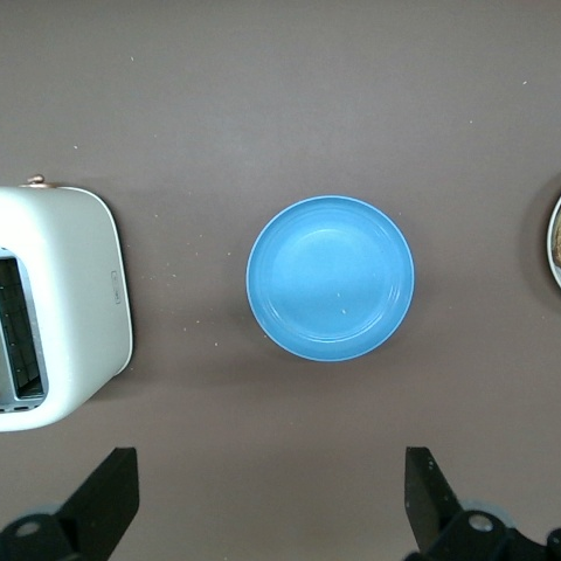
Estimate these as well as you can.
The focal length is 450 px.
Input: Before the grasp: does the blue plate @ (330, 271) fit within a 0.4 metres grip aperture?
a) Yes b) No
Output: a
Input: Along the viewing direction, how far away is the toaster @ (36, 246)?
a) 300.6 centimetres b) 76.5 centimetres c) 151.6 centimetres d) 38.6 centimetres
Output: d
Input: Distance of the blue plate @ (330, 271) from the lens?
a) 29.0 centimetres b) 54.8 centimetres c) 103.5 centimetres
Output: b
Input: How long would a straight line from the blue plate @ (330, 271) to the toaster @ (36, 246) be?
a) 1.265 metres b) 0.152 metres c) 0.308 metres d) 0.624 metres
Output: c
